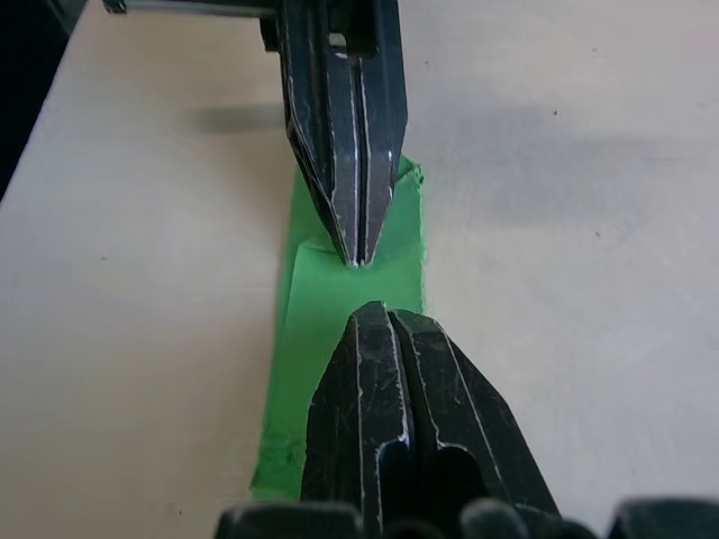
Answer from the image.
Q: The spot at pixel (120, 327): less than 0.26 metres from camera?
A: Yes.
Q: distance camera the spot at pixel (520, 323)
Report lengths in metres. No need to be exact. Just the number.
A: 0.12
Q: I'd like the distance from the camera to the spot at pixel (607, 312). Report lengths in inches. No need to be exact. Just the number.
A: 5
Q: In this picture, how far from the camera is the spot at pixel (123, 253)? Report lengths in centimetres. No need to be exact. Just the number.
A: 13
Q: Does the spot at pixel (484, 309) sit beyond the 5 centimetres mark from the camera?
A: Yes.
